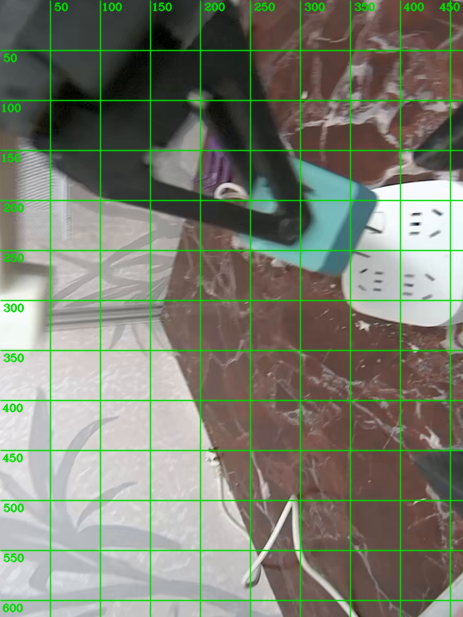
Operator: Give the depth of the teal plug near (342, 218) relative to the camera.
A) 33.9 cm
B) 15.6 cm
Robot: B
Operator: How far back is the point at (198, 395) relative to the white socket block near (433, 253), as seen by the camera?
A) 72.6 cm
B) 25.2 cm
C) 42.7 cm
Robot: C
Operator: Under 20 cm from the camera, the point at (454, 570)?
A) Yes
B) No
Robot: B
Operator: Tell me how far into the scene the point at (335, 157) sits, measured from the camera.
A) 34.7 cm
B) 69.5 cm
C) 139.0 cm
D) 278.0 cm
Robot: A
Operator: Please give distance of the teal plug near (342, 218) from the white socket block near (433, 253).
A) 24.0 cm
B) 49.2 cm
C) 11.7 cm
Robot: C
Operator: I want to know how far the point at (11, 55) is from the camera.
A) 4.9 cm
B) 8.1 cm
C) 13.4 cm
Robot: B
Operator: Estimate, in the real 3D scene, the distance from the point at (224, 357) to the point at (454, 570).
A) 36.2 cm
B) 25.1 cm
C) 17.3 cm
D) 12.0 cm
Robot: A
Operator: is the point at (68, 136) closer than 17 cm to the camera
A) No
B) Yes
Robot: B
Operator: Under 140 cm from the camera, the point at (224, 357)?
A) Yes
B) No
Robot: A
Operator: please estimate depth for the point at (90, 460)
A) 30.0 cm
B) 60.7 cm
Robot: B
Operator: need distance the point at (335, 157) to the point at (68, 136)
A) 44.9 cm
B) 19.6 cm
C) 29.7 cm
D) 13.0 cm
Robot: C
